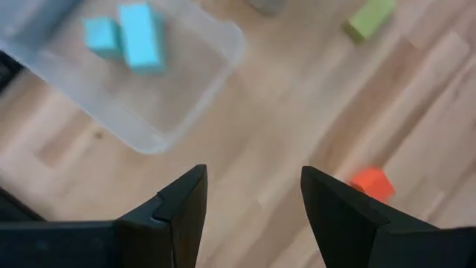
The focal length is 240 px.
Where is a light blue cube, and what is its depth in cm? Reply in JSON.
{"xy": [103, 41], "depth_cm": 23.9}
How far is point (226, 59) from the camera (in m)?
0.283
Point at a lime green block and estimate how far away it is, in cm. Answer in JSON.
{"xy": [367, 19], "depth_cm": 28.1}
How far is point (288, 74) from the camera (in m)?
0.288
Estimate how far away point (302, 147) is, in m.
0.288
